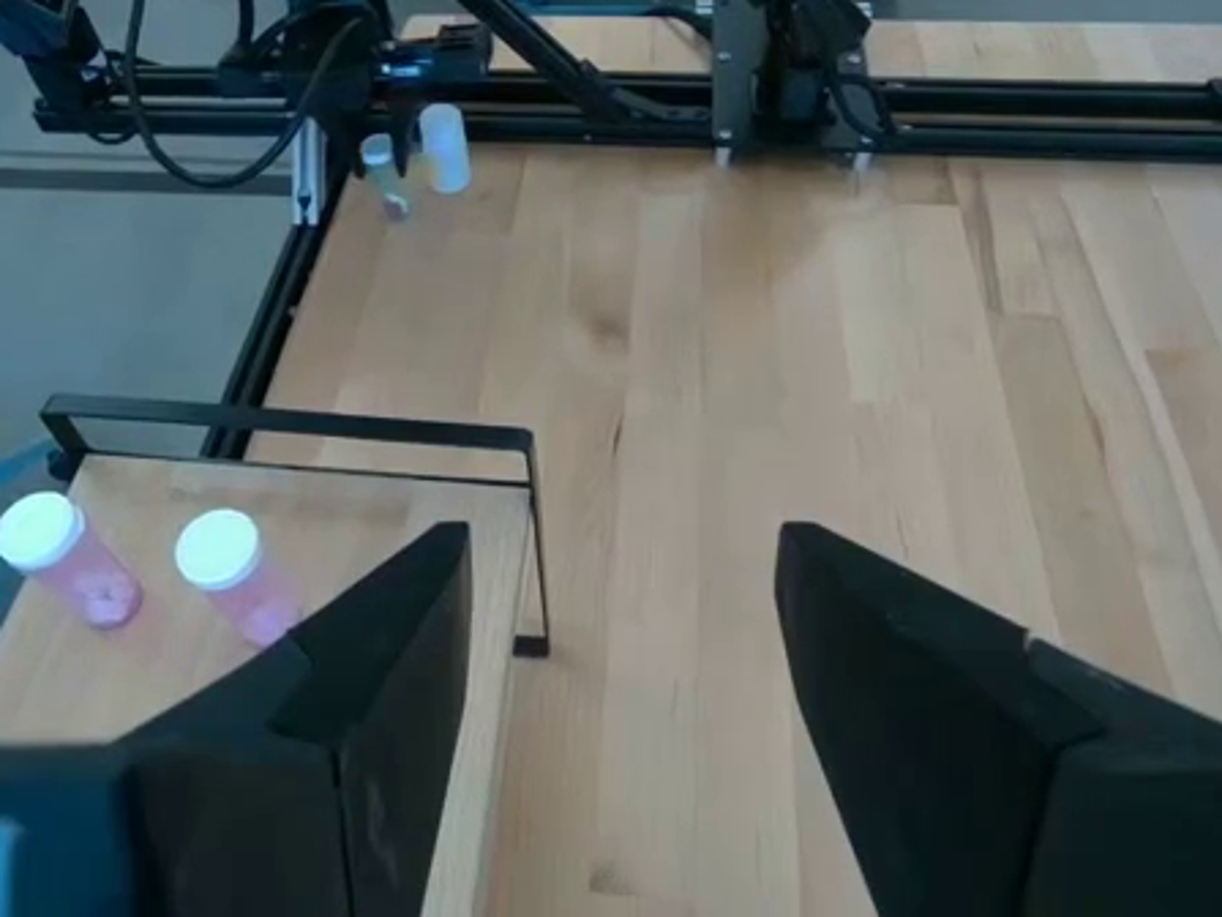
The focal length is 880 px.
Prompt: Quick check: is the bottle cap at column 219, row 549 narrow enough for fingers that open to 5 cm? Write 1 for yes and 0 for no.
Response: 1

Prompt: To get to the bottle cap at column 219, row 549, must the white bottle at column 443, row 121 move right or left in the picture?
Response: left

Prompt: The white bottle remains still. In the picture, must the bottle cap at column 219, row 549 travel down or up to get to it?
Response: up

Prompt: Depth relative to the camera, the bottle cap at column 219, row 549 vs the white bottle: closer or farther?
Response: closer

